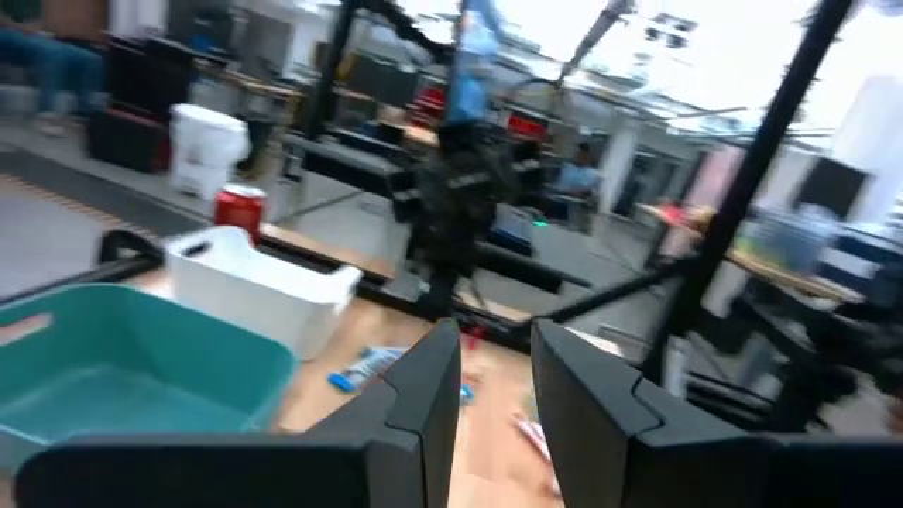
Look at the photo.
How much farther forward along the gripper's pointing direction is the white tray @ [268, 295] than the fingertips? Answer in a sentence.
Depth-wise, along the approach, the white tray @ [268, 295] lies in front of the fingers by 341 mm.

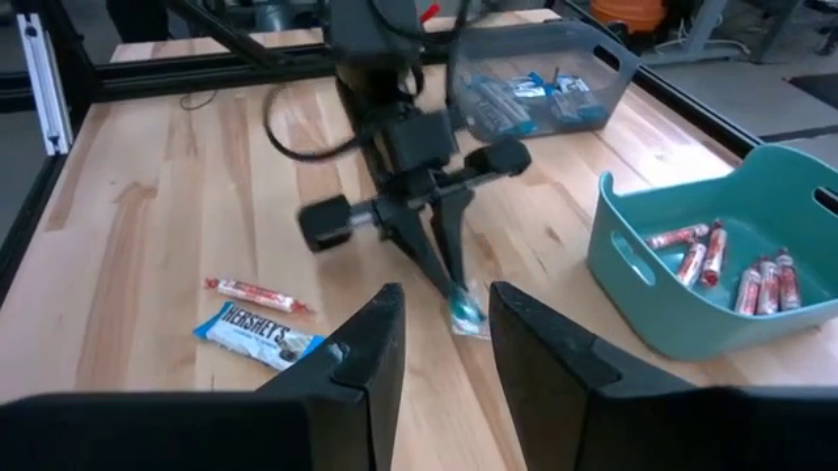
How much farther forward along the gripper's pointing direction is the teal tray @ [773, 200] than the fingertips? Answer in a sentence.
Depth-wise, along the approach, the teal tray @ [773, 200] lies in front of the fingers by 264 mm.

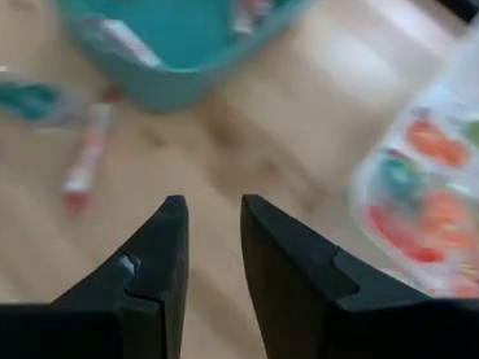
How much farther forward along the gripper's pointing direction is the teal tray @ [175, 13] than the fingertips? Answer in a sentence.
Depth-wise, along the approach, the teal tray @ [175, 13] lies in front of the fingers by 242 mm.

